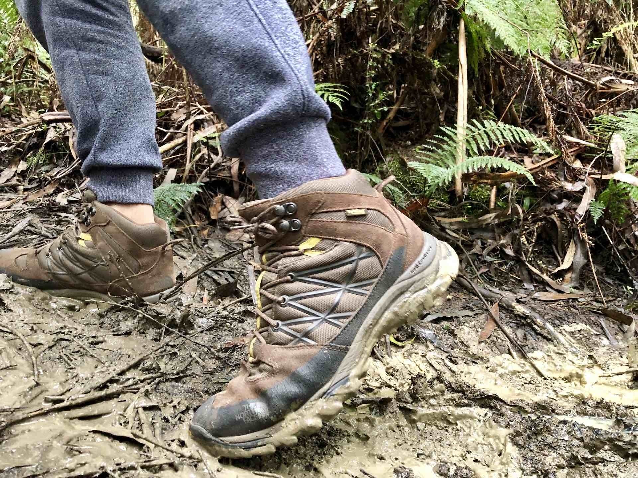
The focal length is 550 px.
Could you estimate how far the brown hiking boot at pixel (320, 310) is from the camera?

51.0 cm

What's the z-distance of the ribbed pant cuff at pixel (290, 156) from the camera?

48.6 cm

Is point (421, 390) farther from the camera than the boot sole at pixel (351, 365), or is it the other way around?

point (421, 390)

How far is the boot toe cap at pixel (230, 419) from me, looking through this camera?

48.0 cm

